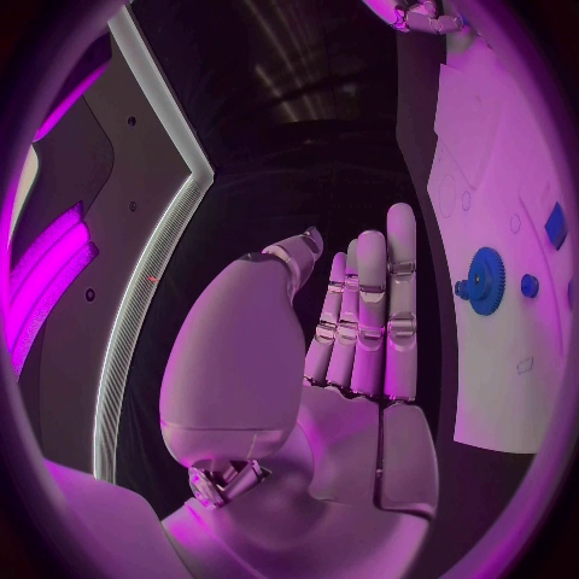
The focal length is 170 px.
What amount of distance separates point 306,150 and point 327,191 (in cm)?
44.2

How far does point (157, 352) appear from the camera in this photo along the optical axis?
2.901ft

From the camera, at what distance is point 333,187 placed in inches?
34.22

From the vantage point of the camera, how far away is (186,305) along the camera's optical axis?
0.93 metres

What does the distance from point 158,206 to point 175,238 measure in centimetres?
30.2

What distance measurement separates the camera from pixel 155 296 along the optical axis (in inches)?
42.60

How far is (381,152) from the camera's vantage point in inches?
33.09

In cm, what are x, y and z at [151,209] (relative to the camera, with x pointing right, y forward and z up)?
(-123.9, 105.8, 57.4)

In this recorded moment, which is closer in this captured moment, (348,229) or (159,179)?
(348,229)

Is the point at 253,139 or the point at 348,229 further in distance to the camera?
the point at 253,139

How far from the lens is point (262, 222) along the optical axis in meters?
0.96

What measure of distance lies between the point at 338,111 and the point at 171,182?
1.54 meters

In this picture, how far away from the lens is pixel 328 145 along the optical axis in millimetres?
1007

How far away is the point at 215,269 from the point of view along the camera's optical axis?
0.95 metres

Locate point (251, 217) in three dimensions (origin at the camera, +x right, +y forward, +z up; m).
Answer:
(-0.264, 1.005, 0.379)

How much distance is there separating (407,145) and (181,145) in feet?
6.26

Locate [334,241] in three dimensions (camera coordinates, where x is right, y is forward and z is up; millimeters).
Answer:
(204, 761, 188)

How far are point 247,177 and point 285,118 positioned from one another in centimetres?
51.9

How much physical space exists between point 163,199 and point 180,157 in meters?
0.43

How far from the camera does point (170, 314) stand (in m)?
0.95

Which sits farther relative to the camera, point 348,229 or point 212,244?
point 212,244
